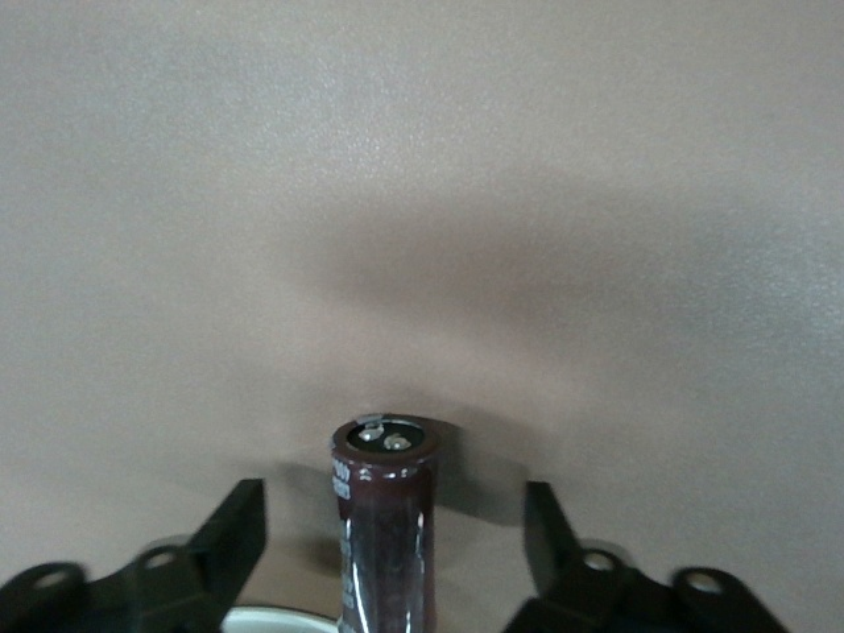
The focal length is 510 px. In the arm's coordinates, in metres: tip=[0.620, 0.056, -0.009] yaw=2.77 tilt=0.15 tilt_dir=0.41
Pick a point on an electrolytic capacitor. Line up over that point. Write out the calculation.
Electrolytic capacitor: pixel (385, 526)
Going straight down, the gripper lands at: (394, 515)
Error right in the picture ≈ 0.004 m
Error up in the picture ≈ 0.017 m (measured parallel to the ground, though from here the point appears below the landing spot)
Picture right, in the arm's axes = (cos(yaw), sin(yaw)) = (cos(2.77), sin(2.77)) = (-0.932, 0.363)
Picture up, in the arm's axes = (-sin(yaw), cos(yaw)) = (-0.363, -0.932)
Move = error right × picture right + error up × picture up = 0.004 × (-0.932, 0.363) + 0.017 × (-0.363, -0.932) = (-0.010, -0.014) m
Target = tip + move = (0.620, 0.056) + (-0.010, -0.014) = (0.610, 0.042) m
Distance to move = √((-0.010)² + (-0.014)²) = 0.017 m
Lined up before moving (within 0.02 m)? 0.017 < 0.02, so yes
